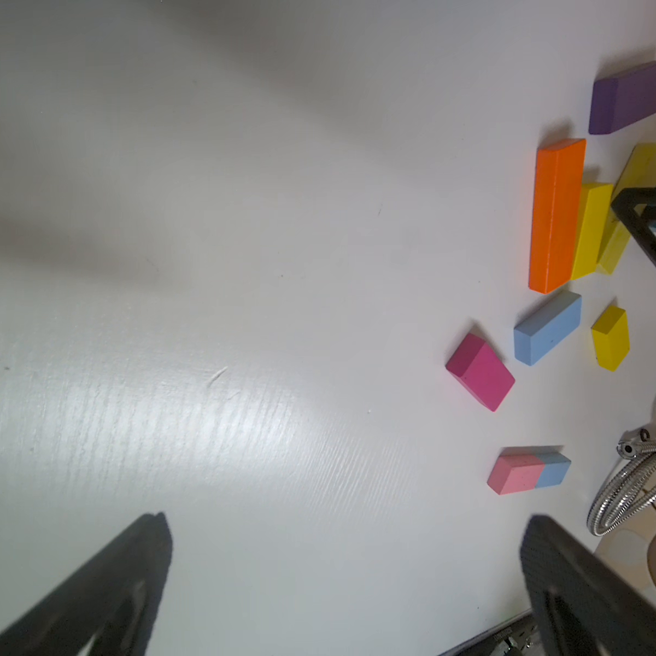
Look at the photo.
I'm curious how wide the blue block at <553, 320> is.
roughly 0.031 m
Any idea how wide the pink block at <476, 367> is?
roughly 0.030 m
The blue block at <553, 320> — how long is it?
roughly 0.066 m
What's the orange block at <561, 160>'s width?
roughly 0.029 m
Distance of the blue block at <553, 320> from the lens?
roughly 0.274 m
